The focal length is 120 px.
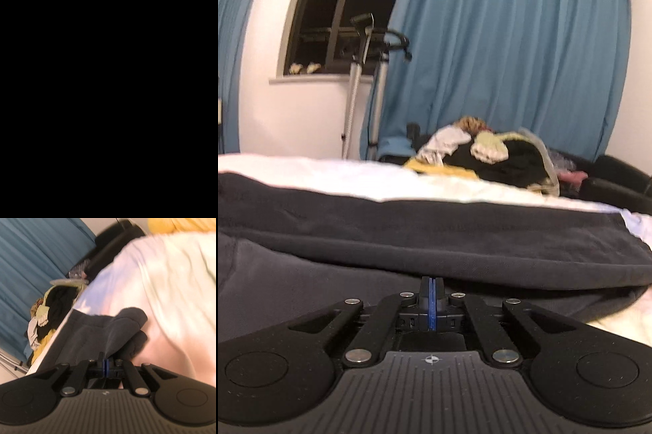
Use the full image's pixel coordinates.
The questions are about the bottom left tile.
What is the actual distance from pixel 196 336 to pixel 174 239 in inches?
13.62

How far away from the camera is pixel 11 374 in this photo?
113.3 cm

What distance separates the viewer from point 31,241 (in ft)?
3.003

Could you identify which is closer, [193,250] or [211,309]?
[211,309]

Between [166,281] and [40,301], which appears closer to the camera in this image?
[166,281]

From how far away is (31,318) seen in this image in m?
1.050

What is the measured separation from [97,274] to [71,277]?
1.775 ft

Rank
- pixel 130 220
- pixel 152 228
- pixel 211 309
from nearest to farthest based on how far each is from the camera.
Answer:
pixel 211 309
pixel 152 228
pixel 130 220

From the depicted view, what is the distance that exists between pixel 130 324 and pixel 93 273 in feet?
2.317

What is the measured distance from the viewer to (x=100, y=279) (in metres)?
0.412

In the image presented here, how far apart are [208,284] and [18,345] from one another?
1.523 meters

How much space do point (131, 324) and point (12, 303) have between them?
53.71 inches

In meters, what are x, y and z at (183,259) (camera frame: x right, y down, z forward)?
(0.181, -0.160, 0.225)

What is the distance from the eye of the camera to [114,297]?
0.299 meters

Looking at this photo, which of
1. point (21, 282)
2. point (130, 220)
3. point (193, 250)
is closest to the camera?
point (193, 250)

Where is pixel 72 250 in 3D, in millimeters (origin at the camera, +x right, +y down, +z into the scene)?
(-423, -899, 1242)

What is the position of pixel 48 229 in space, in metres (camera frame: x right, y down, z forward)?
(-0.681, -1.115, 0.981)

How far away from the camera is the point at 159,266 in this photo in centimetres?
25.5

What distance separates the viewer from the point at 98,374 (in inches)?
3.61

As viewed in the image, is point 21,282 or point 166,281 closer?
point 166,281

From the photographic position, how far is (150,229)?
46.5 cm

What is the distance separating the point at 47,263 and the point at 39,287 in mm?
283

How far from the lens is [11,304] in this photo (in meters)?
1.002
